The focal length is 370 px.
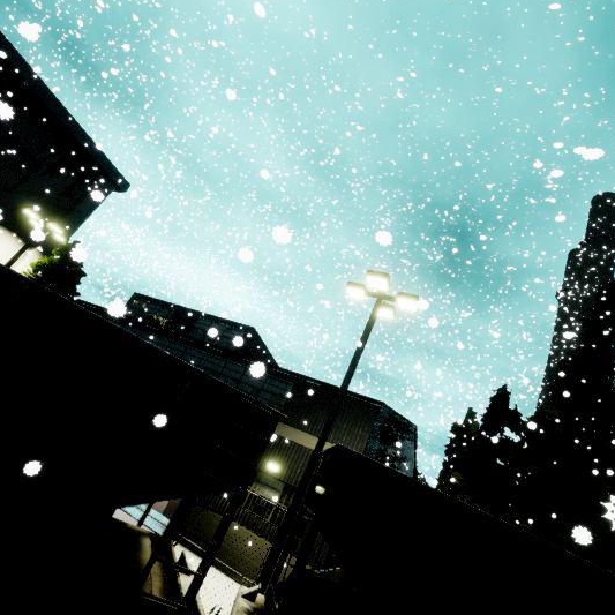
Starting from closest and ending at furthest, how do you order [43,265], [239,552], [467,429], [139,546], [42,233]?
[42,233] < [139,546] < [239,552] < [43,265] < [467,429]

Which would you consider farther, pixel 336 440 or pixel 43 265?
pixel 43 265

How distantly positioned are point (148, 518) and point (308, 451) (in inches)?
289

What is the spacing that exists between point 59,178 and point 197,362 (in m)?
14.6

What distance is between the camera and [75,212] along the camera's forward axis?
77.4 ft

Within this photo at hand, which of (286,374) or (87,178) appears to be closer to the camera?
(286,374)

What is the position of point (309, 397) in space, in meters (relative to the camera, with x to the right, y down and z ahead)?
(0.13, 3.89, 15.91)

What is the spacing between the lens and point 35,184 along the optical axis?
21880 mm

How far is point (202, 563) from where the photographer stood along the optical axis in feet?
15.8

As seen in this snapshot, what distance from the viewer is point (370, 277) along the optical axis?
1129 cm

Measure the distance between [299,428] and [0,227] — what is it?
1965cm

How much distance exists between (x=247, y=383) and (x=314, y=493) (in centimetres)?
1100

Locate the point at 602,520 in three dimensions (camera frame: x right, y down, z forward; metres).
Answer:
(12.91, 9.32, 15.44)

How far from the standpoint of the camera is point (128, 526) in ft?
22.4

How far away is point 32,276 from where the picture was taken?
1970 cm

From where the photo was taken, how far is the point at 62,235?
21587 mm

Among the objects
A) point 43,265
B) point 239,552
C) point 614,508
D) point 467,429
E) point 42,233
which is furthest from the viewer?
point 467,429

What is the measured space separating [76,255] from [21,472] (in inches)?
151

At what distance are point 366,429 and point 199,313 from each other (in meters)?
14.6

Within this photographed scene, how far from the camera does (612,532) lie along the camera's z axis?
48.5 ft

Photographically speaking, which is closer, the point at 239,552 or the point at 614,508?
the point at 614,508

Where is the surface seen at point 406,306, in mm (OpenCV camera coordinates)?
(3231, -34, 11798)

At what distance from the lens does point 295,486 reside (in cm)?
1412
